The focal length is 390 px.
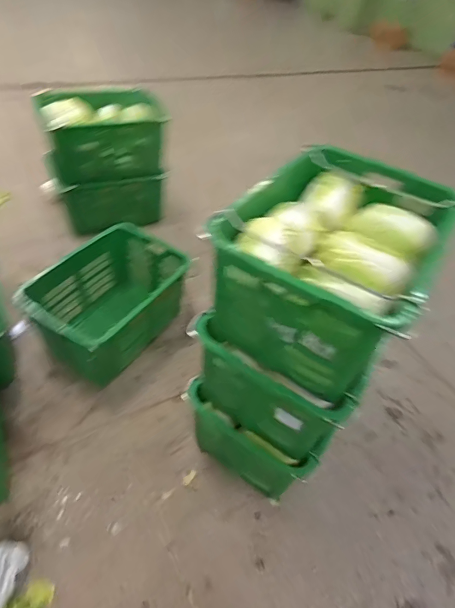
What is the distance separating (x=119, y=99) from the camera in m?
2.083

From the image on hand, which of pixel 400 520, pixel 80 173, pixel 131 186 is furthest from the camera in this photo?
pixel 131 186

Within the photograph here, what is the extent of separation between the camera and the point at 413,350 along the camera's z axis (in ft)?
6.245

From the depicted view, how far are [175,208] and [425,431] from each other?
190.8 centimetres

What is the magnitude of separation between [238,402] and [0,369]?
3.569 ft

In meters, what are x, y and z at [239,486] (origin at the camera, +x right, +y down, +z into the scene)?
(0.042, 0.666, 1.439)

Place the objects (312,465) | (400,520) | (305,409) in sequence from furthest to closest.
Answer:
1. (400,520)
2. (312,465)
3. (305,409)

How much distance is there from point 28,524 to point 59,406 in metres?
0.431

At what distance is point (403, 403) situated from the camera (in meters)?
1.765

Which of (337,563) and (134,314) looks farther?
(134,314)

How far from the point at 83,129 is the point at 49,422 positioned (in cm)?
141.9

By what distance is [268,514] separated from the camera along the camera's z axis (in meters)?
1.376

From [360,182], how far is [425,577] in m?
1.250

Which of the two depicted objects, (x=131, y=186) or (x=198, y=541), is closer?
(x=198, y=541)

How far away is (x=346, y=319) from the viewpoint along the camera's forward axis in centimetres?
75.5

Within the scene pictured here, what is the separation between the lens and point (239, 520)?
4.490ft

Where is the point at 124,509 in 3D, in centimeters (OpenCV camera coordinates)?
(-36.5, 72.3, 137.7)

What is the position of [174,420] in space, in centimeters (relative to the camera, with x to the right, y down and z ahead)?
(-22.1, 48.1, 162.5)

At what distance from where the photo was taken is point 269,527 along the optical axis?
1.346m

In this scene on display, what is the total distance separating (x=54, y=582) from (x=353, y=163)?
1.547 m

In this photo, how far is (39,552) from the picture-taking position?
4.044 feet

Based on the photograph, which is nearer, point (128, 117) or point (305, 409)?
point (305, 409)

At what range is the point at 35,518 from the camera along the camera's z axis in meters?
1.307
